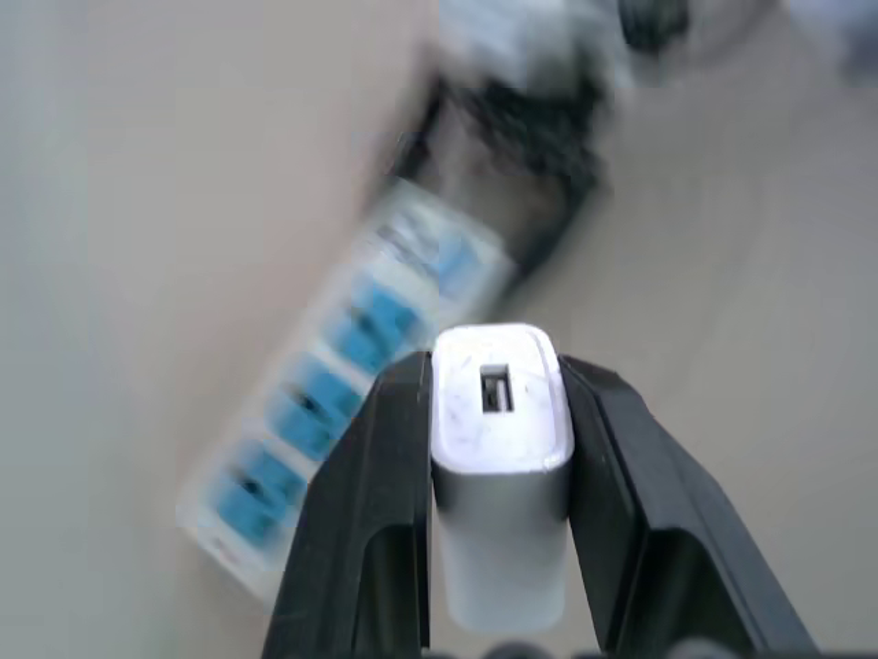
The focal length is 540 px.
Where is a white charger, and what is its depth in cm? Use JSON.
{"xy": [501, 431], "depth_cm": 8.2}
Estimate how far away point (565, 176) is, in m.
0.225
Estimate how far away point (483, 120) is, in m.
0.227
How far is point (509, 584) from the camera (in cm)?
9.4
